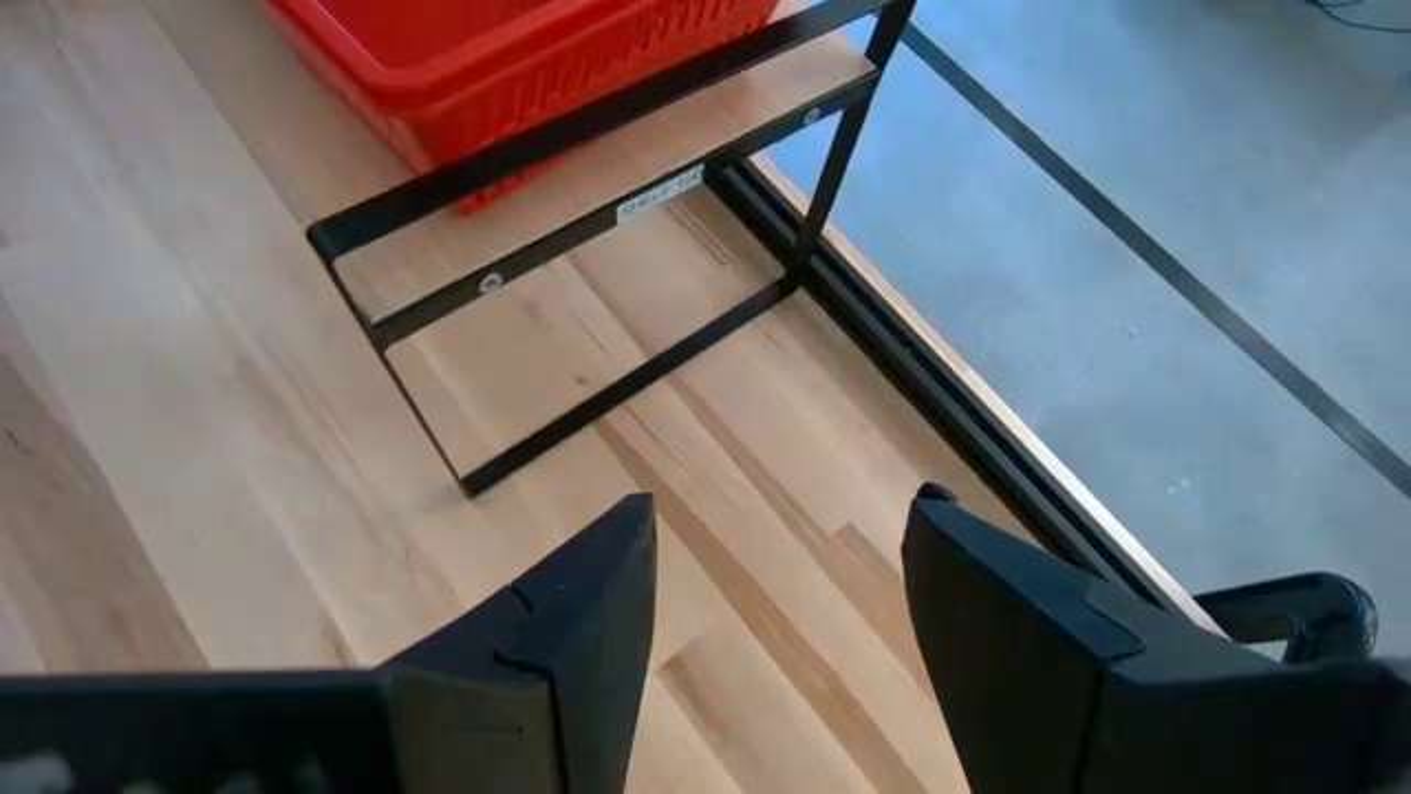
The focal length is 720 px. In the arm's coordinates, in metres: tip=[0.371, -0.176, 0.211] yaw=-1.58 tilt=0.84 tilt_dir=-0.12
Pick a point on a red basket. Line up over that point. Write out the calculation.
Red basket: pixel (453, 69)
Where the gripper would land: (675, 679)
Error right in the image ~ -0.068 m
Error up in the image ~ 0.096 m
Image right, in the arm's axes = (cos(yaw), sin(yaw)) = (cos(-1.58), sin(-1.58)) = (-0.009, -1.000)
Image up, in the arm's axes = (-sin(yaw), cos(yaw)) = (1.000, -0.009)
Move = error right * image right + error up * image up = -0.068 * (-0.009, -1.000) + 0.096 * (1.000, -0.009) = (0.097, 0.067) m
Target = tip + move = (0.371, -0.176) + (0.097, 0.067) = (0.468, -0.109) m
Length of the move = sqrt(0.097**2 + 0.067**2) = 0.118 m
Lined up to begin with (within 0.02 m)? 0.118 >= 0.02, so no
